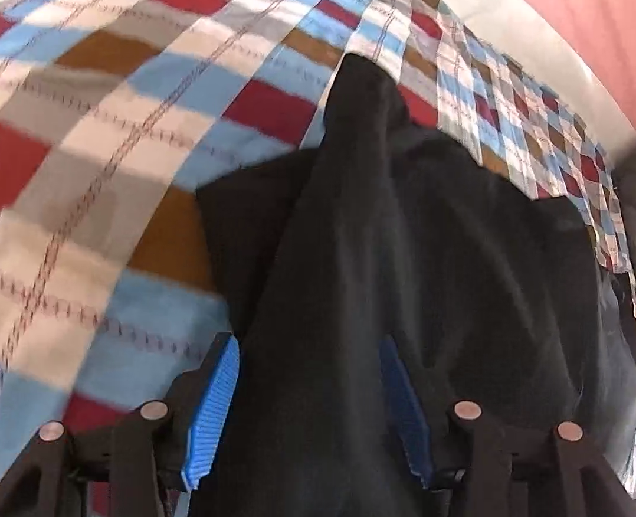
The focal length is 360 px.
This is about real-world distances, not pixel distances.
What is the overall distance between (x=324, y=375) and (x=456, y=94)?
54.5 centimetres

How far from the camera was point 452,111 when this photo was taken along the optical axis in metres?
0.495

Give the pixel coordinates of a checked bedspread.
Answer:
(36, 147)

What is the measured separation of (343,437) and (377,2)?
25.49 inches

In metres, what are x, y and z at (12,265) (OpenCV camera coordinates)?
(-0.171, 0.006, 0.151)

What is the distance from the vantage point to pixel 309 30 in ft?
1.311

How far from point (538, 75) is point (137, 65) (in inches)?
38.70

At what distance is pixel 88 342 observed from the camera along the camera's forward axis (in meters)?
0.162

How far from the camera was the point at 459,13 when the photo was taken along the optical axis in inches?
27.07

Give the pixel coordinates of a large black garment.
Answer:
(407,265)

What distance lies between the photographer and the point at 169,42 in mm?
276

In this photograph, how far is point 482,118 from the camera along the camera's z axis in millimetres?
545

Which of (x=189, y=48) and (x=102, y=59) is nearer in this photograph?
(x=102, y=59)

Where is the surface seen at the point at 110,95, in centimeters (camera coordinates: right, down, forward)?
(-16.0, -12.4, 22.6)

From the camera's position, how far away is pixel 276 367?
155 millimetres

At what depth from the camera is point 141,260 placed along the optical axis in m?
0.197

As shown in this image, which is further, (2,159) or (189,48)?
(189,48)

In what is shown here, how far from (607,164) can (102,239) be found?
1.366 metres

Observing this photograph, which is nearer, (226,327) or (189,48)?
(226,327)
